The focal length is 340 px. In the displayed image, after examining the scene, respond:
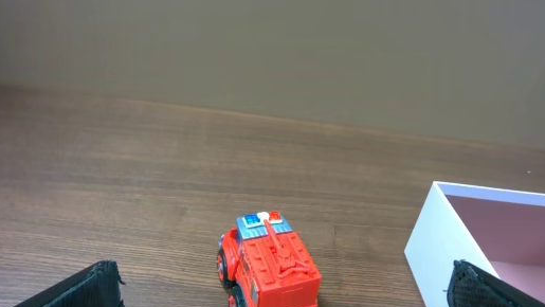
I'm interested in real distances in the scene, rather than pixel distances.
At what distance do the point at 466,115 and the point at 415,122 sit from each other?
0.301ft

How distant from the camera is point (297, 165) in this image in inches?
19.00

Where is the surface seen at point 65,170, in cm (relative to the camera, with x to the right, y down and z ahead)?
(-24.5, 2.1, 41.4)

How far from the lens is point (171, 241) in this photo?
1.092 ft

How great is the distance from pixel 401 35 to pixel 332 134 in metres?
0.196

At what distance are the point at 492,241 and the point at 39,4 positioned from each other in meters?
0.714

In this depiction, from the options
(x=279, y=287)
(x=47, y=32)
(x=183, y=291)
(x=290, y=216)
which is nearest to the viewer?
(x=279, y=287)

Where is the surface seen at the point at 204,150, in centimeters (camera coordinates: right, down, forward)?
(-9.5, -0.4, 49.0)

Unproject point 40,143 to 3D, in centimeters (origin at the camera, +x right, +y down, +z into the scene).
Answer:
(-30.5, -1.3, 46.2)

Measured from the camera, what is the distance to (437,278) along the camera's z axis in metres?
0.282

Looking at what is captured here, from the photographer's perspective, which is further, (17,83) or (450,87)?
(17,83)

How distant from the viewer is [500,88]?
0.582 meters

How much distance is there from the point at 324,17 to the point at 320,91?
0.122 metres

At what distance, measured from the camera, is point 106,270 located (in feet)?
0.294

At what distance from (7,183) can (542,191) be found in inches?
27.77

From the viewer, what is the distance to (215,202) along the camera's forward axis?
392 millimetres

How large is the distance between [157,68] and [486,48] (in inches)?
21.83

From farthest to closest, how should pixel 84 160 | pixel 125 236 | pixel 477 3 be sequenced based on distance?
pixel 477 3, pixel 84 160, pixel 125 236

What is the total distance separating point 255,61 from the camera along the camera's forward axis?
0.585m

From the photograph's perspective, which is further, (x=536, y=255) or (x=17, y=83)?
(x=17, y=83)

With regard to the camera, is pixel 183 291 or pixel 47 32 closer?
pixel 183 291

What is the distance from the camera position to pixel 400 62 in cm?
57.2

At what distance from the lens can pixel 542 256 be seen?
345 mm
